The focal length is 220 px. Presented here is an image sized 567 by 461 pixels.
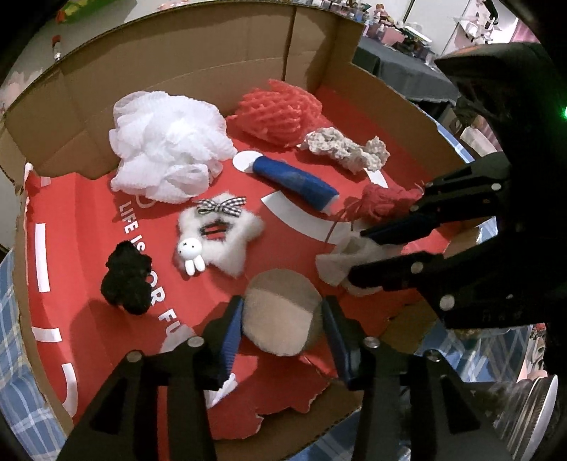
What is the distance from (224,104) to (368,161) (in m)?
0.157

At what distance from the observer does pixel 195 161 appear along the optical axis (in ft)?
0.415

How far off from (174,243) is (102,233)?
0.238ft

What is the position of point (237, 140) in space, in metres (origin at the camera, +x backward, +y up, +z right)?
(-0.194, 0.105, -0.046)

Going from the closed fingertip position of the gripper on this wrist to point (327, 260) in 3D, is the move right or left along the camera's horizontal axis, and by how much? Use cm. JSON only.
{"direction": "right", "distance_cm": 2.8}

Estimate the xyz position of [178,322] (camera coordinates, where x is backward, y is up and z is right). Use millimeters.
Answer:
(-123, -49, -68)

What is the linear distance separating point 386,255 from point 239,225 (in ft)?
0.342

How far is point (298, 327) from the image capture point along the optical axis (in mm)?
113

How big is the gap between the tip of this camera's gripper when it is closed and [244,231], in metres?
0.052

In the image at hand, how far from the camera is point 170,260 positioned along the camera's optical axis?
13.8 centimetres

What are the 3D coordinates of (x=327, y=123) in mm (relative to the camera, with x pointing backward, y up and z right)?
(-231, 149, 53)

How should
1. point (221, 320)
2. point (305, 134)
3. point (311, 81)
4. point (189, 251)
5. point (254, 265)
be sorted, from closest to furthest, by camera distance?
point (221, 320) < point (189, 251) < point (254, 265) < point (305, 134) < point (311, 81)

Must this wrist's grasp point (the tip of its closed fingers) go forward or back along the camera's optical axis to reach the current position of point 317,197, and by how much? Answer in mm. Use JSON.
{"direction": "forward", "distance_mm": 29}

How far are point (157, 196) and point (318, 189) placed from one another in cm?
11.7

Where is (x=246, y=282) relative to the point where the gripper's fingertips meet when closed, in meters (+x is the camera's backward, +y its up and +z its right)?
(-0.009, 0.011, -0.025)

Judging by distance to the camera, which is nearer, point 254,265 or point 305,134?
point 254,265

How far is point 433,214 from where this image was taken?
4.46 inches

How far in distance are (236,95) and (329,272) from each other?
0.654ft

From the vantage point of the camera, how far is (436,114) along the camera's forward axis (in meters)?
1.095

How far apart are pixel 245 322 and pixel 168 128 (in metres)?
0.129

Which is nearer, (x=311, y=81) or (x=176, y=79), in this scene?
(x=176, y=79)

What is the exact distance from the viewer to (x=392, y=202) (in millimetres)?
153

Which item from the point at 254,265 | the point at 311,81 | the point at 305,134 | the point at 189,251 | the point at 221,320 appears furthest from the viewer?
the point at 311,81

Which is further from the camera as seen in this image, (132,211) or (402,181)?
(402,181)

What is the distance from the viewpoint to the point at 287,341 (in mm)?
110

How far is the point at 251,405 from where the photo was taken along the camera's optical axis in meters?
0.104

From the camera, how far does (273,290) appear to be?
0.404ft
